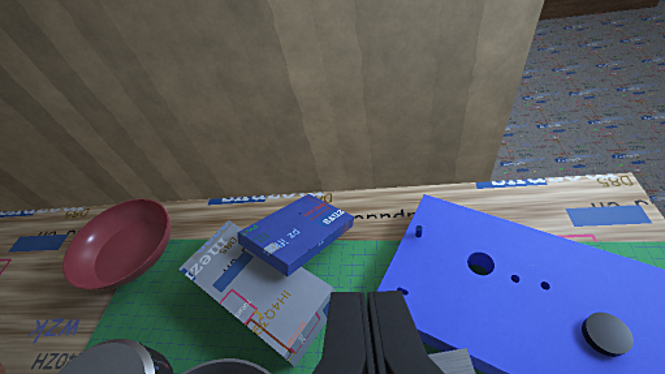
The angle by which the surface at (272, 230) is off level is 25°.
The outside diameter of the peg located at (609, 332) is 2.5 centimeters.
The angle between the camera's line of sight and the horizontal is 49°.
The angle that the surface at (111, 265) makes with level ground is 0°.
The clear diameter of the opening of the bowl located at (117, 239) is 9.4 centimeters.
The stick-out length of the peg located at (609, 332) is 0.7 centimeters.
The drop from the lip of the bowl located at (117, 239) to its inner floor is 2.1 centimeters.
